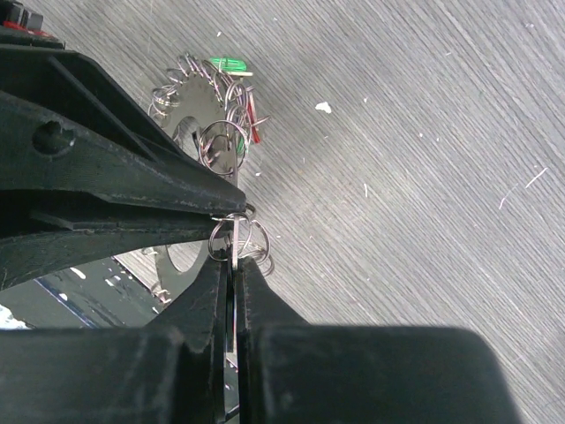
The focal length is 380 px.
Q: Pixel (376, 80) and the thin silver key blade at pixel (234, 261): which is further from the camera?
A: pixel (376, 80)
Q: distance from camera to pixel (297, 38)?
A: around 24.4 cm
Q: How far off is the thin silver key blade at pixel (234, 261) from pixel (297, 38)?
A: around 17.3 cm
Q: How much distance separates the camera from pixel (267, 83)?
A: around 25.2 cm
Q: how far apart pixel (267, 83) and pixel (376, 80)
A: around 7.0 cm
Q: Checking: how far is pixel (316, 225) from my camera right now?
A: around 28.4 cm
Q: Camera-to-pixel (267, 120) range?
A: around 25.9 cm
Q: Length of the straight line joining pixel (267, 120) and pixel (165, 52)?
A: around 8.0 cm
